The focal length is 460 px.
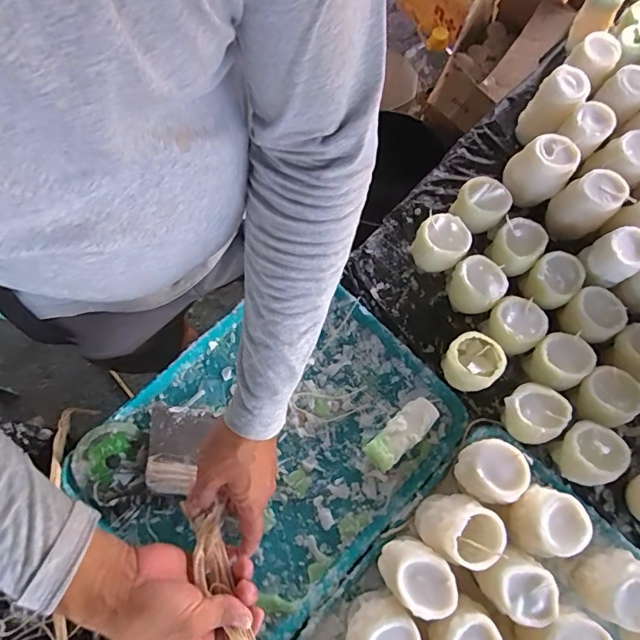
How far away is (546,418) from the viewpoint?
577 mm

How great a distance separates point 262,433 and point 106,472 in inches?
11.41

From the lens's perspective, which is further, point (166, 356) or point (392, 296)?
point (166, 356)

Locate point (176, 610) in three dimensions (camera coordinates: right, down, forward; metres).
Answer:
(-0.111, 0.224, 0.356)

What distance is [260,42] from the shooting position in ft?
0.848

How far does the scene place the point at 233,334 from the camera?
64.8 centimetres

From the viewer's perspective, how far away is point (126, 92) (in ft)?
0.696

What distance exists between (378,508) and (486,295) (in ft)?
1.026

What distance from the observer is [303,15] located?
0.788 ft

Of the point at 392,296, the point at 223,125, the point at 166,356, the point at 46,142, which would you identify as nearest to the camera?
the point at 46,142

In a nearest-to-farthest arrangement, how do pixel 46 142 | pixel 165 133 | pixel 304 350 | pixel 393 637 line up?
pixel 46 142 < pixel 165 133 < pixel 304 350 < pixel 393 637

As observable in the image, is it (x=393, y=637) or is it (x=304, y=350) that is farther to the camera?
(x=393, y=637)

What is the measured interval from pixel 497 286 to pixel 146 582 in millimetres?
517

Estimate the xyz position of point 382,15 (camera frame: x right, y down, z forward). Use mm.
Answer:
(39, -190, 288)

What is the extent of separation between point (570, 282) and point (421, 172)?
56.6 cm

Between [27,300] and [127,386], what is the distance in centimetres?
87.8

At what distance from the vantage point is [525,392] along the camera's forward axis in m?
0.584

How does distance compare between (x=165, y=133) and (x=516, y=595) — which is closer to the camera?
(x=165, y=133)

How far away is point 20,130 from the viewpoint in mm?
218

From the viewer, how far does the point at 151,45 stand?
206mm

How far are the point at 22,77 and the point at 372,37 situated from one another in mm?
204

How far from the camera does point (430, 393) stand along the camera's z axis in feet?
2.088

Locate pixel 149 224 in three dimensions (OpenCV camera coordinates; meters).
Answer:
(-0.117, -0.066, 0.317)
